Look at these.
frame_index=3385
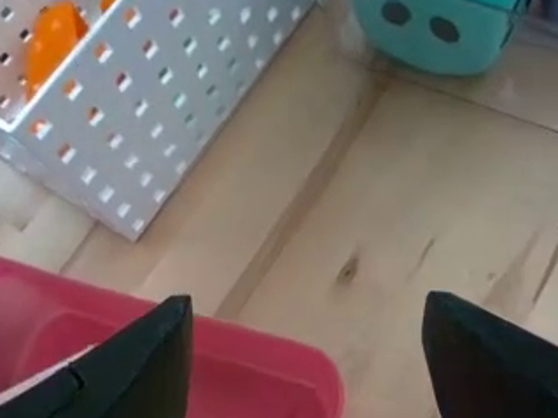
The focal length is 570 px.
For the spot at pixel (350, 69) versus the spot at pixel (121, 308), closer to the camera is the spot at pixel (121, 308).
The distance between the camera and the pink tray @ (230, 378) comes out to 27.8 centimeters.
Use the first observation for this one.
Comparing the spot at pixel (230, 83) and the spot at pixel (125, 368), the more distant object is the spot at pixel (230, 83).
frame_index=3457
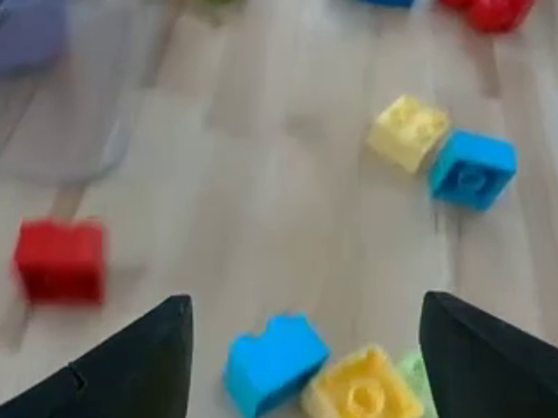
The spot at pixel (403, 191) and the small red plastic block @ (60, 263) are 17.6 centimeters apart.
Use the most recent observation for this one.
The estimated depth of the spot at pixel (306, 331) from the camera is 20.7 centimeters.
